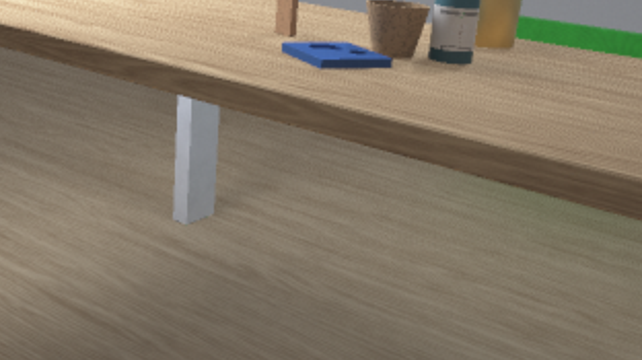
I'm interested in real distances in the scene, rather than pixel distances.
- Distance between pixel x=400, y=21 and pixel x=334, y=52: 9cm
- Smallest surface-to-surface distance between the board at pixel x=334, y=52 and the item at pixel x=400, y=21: 2cm
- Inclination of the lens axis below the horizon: 19 deg
